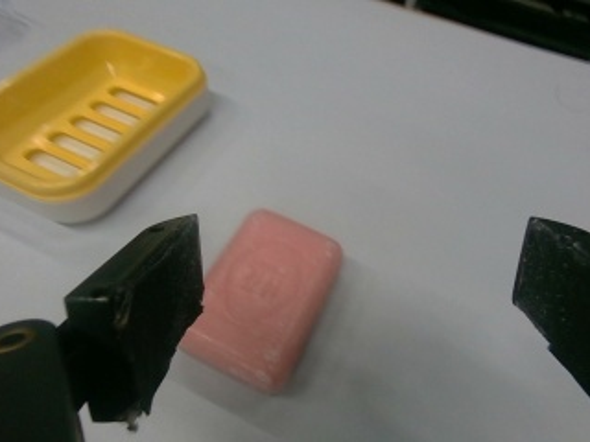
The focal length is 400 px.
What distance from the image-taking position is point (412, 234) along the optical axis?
231mm

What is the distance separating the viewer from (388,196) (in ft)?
0.812

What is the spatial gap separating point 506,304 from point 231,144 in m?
0.191

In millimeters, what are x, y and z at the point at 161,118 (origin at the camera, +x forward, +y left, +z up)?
(231, 75, 58)

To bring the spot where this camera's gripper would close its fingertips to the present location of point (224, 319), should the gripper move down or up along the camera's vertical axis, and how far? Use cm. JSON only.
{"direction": "down", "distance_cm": 3.2}

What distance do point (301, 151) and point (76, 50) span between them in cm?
15.8

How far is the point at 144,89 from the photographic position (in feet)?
0.910

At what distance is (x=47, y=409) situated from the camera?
50 mm

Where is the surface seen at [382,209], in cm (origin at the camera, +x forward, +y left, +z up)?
(24.1, -5.4, 0.7)

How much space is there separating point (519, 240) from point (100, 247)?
0.237 meters

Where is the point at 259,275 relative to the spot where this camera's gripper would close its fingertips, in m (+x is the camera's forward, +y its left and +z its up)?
(0.067, 0.031, -0.016)

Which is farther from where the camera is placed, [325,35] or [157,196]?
[325,35]

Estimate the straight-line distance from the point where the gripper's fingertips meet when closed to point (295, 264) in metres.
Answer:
0.074

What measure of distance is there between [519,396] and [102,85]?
306 mm

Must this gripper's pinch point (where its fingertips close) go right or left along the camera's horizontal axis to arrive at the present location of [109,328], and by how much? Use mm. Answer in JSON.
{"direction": "left", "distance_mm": 45}

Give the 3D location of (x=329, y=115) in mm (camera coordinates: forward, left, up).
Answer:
(290, -25, 77)

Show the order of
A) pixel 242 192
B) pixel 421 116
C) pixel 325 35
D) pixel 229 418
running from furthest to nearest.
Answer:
pixel 325 35 > pixel 421 116 > pixel 242 192 > pixel 229 418

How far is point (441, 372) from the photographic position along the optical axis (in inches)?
7.29

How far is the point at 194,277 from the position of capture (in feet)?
0.303

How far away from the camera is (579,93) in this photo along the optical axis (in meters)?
0.321

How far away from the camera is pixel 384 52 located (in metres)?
0.341

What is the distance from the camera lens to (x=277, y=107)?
0.955 feet

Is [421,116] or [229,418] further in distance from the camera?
[421,116]

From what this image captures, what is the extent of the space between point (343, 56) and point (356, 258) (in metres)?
0.196

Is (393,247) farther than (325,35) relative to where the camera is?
No

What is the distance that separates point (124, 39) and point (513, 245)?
280 mm

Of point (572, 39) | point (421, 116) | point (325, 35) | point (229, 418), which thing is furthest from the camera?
point (572, 39)
